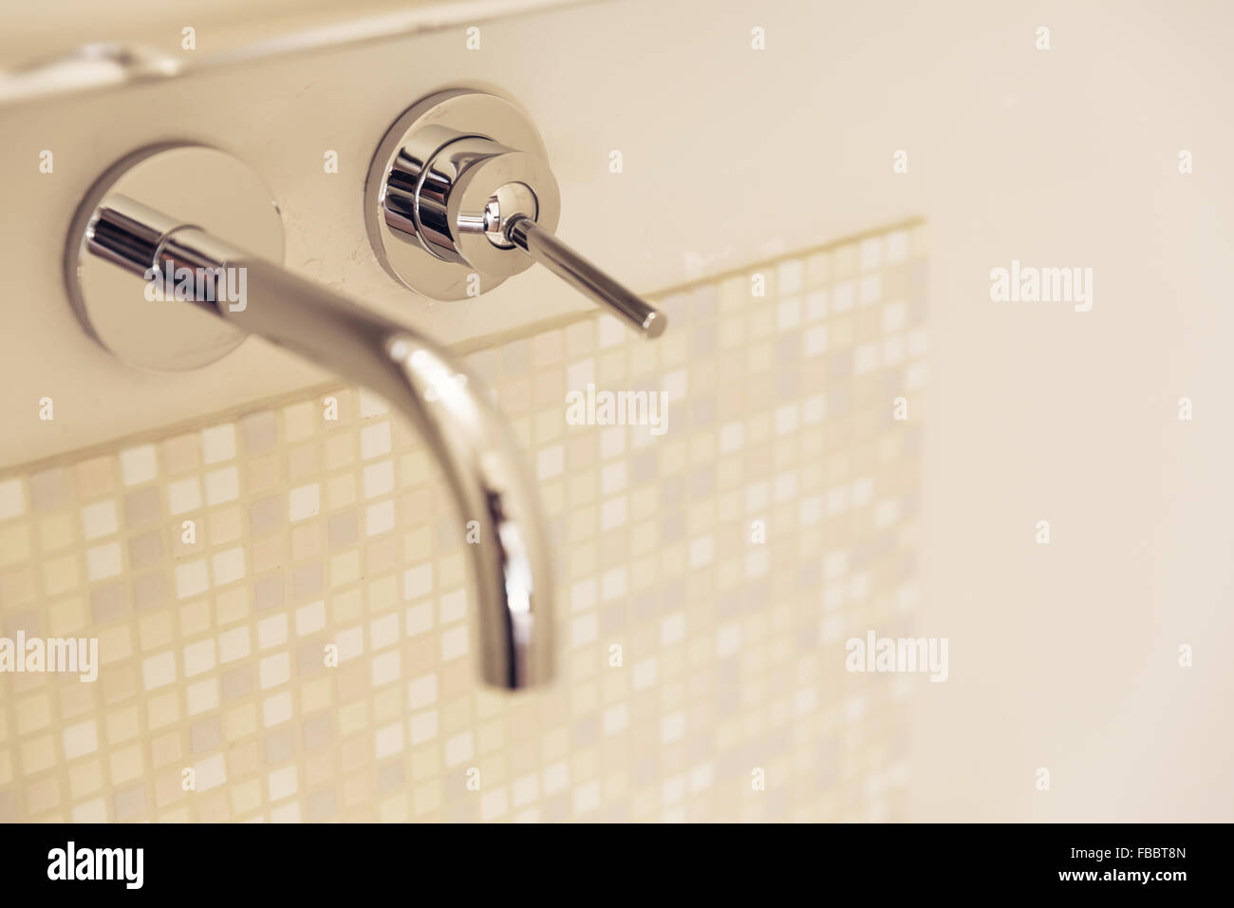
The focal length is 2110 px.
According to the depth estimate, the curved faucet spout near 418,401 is 53.3 centimeters from the camera.
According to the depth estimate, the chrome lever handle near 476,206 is 67.4 centimeters from the camera.
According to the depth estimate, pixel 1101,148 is 91.5 centimeters from the camera.
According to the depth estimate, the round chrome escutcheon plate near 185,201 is 64.6 centimeters from the camera.
